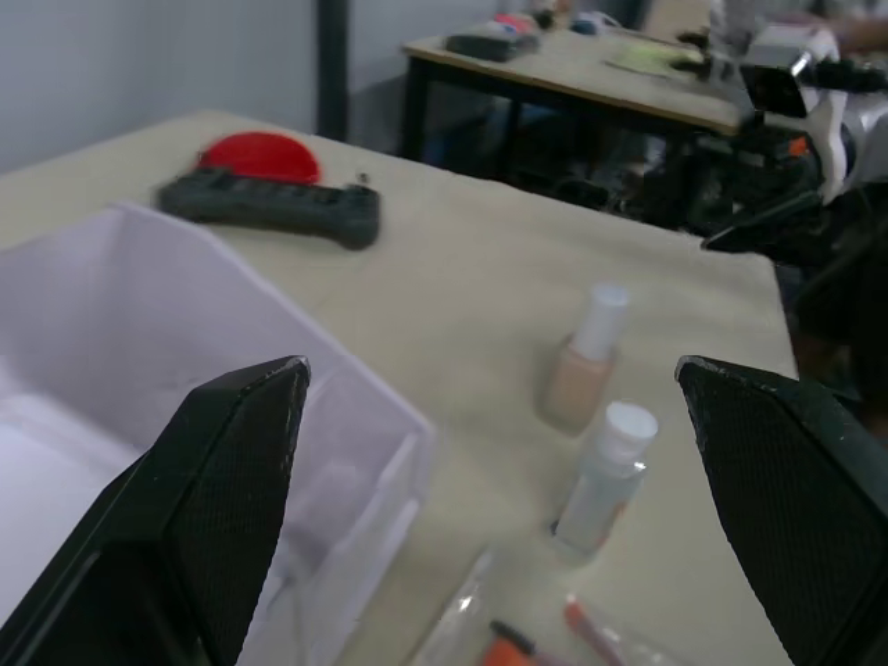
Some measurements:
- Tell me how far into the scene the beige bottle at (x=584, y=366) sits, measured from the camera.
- The beige bottle at (x=584, y=366) has a depth from the camera of 34 cm.
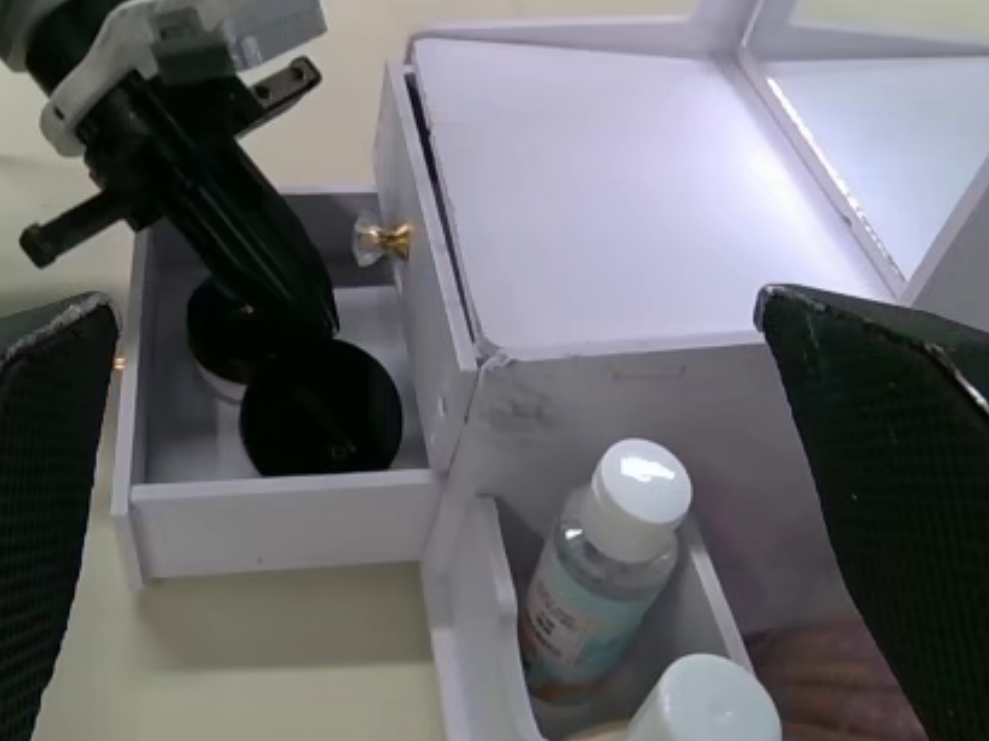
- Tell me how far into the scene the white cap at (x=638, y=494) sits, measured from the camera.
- The white cap at (x=638, y=494) has a depth from the camera of 22 cm.
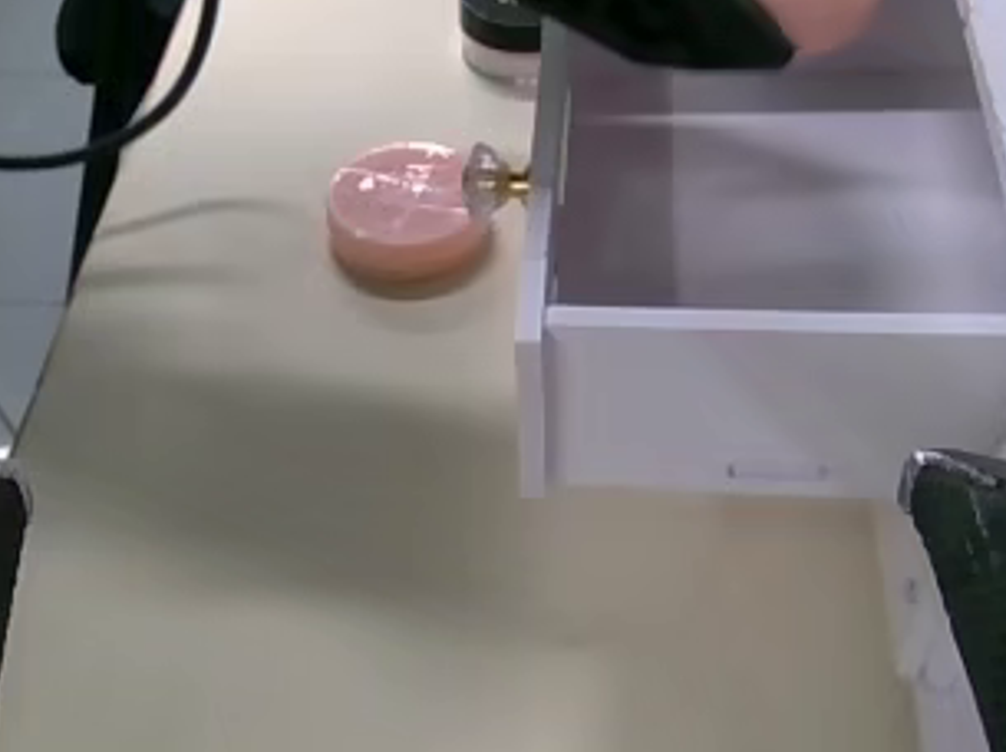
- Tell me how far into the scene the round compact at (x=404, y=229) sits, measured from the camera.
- The round compact at (x=404, y=229) has a depth from the camera of 40 cm.
